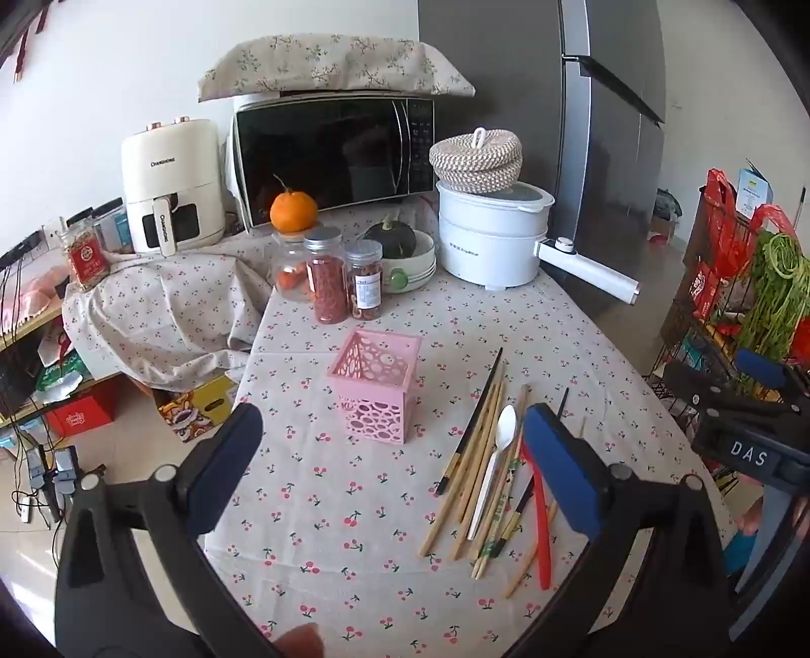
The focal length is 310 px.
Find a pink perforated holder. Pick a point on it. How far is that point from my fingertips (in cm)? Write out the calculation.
Where the fingertips would meet: pixel (390, 399), depth ≈ 13.1 cm
Pink perforated holder: pixel (372, 371), depth ≈ 35.9 cm
Forward = object depth - fingertip depth = 35.9 - 13.1 = 22.8 cm
Right of the fingertips ≈ -2.1 cm
Down from the fingertips ≈ 2.7 cm
Total distance = √(forward² + right² + down²) = √(22.8² + (-2.1)² + 2.7²) = 23.1 cm
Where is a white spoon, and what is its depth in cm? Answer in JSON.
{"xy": [507, 421], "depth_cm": 32.5}
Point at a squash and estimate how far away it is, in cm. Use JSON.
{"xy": [293, 211], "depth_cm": 47.6}
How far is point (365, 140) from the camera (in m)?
0.588
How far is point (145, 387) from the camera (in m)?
0.609
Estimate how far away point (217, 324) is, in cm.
61.7
